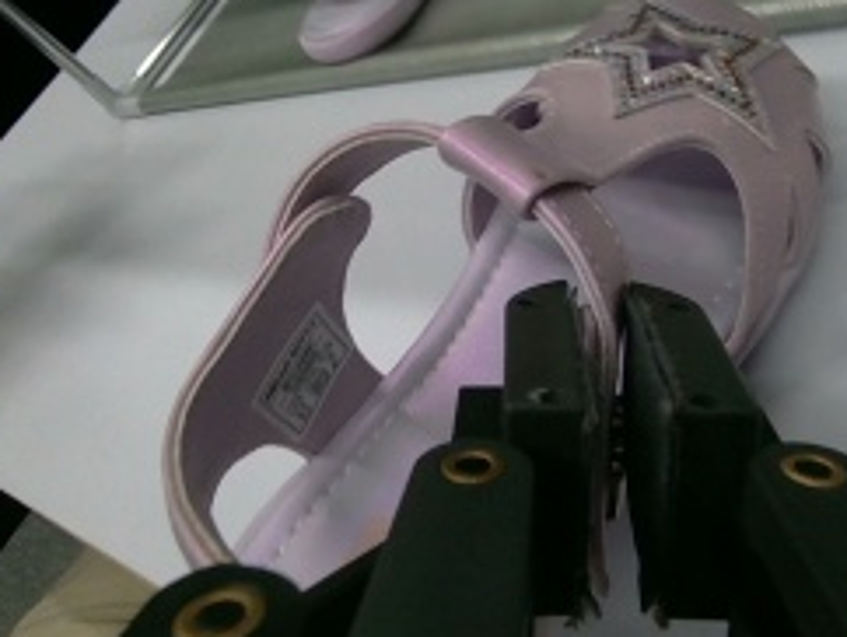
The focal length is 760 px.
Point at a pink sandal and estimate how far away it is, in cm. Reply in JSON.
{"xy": [694, 190], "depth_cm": 18.1}
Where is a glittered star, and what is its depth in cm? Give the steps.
Position in the image: (673, 57)
Opposite edges: (568, 52), (746, 70)
Apparent span = √((746 − 568)² + (70 − 52)²) = 179 px
Real span ≈ 3.9 cm
Depth = focal length × real span ÷ apparent span = 760 × 3.9 ÷ 179 = 16.6 cm
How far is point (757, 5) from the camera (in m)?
0.221
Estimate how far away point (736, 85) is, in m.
0.155
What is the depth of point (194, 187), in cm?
35.6
